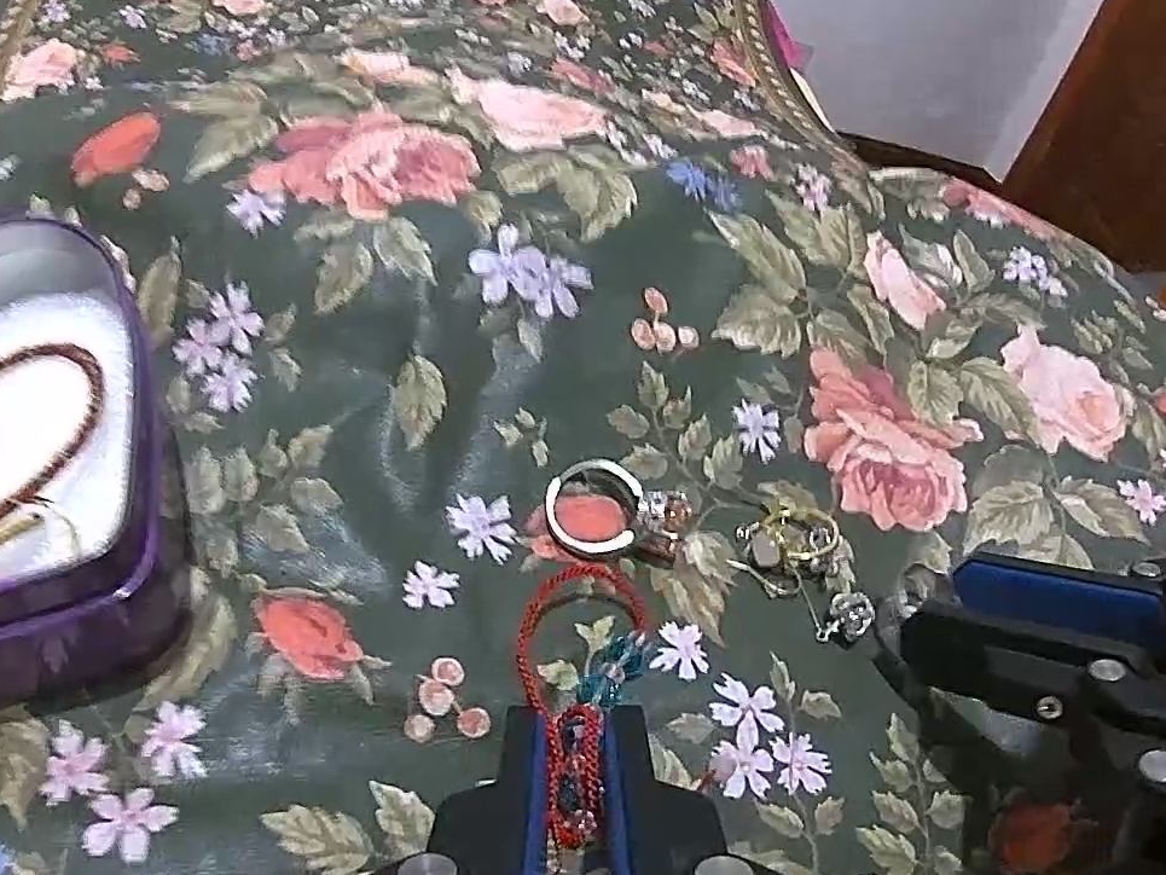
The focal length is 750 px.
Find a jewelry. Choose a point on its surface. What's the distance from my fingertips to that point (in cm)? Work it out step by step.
Where the fingertips would meet: at (578, 738), depth: about 13.1 cm
Jewelry: at (660, 515), depth: about 16.3 cm
Ahead = object depth - fingertip depth = 16.3 - 13.1 = 3.2 cm
Right of the fingertips: about 1.8 cm
Down from the fingertips: about -4.1 cm
Straight-line distance = sqrt(ahead^2 + right^2 + down^2) = sqrt(3.2^2 + 1.8^2 + (-4.1)^2) = 5.5 cm
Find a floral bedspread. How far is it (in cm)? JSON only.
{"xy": [465, 193], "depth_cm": 16.9}
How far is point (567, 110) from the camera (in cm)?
22.1
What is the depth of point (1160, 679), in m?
0.09
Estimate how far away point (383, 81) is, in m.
0.20
